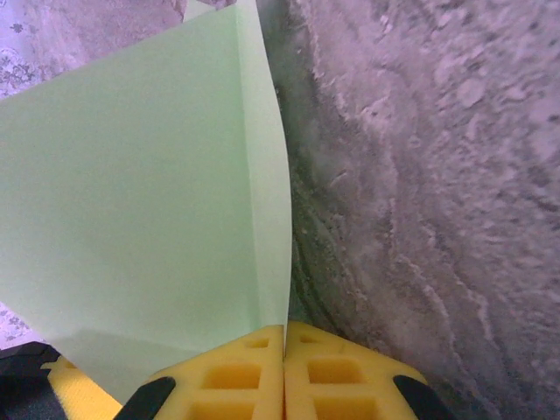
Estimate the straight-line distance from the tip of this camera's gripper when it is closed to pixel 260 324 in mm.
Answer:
10

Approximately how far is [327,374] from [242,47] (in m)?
0.078

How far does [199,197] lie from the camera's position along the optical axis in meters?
0.089

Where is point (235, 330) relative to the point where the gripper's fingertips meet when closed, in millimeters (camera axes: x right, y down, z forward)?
(-14, 0, 7)

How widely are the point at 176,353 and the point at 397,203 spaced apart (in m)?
0.075

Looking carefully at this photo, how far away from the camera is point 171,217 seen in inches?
3.46

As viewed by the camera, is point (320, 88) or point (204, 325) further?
point (204, 325)

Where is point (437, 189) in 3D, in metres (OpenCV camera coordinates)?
(0.028, -0.004, 0.060)

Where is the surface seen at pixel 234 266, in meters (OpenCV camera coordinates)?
(-0.013, 0.015, 0.093)

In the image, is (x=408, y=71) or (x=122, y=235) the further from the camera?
(x=122, y=235)

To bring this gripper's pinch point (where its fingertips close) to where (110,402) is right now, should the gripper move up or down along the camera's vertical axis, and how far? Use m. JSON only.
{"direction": "down", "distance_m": 0.035}

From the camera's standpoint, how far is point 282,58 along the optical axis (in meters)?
0.084

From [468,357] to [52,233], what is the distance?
93 millimetres

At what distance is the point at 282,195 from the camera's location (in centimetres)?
8.7

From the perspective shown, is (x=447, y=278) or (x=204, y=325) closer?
(x=447, y=278)

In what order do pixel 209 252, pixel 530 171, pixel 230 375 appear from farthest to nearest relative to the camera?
pixel 209 252
pixel 230 375
pixel 530 171

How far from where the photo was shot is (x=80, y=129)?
0.262 feet

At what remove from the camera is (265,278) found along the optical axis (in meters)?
0.093

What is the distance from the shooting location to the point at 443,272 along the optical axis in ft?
0.206

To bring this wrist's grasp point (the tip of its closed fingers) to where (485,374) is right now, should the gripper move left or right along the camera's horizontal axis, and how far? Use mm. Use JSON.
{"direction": "right", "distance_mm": 36}

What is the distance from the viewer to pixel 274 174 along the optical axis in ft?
0.280

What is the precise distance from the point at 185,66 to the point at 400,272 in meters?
0.069

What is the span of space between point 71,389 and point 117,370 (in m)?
0.043

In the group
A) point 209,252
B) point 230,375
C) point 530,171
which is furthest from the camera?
point 209,252

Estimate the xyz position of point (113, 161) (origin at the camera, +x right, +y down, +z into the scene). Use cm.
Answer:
(-4.1, -1.2, 8.3)

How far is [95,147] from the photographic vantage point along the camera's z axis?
0.266 ft

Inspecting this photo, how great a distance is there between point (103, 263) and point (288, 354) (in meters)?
0.051
